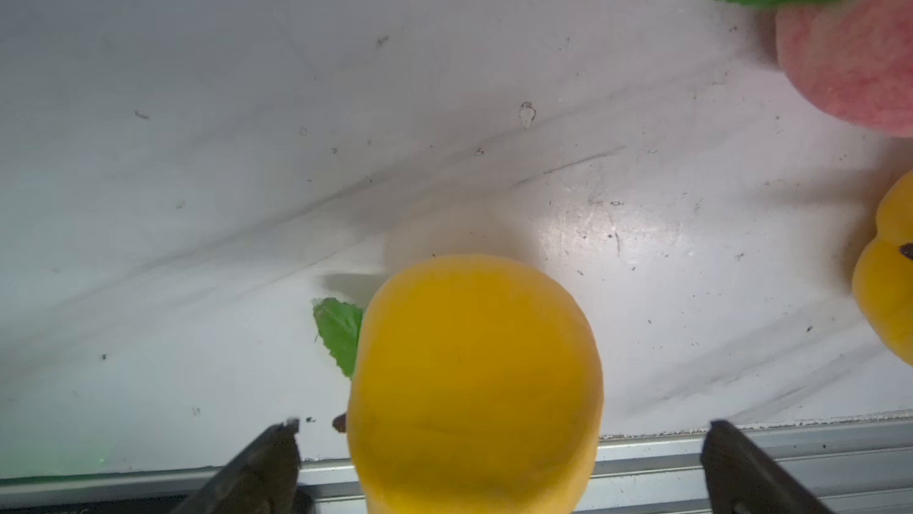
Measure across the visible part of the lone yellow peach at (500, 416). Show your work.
True span ≈ 6.1 cm
Opposite edges: (350, 397), (599, 429)
Apparent span = √((599 - 350)² + (429 - 397)²) = 251 px
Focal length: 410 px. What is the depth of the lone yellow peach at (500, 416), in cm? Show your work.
Distance from the camera = focal length × true span / apparent span = 410 × 6.1 / 251 = 10.0 cm
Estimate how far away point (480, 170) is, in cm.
14.1
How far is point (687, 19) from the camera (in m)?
0.133
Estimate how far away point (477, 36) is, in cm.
12.7
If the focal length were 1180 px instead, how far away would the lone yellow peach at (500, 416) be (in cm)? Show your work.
Distance from the camera = focal length × true span / apparent span = 1180 × 6.1 / 251 = 28.7 cm
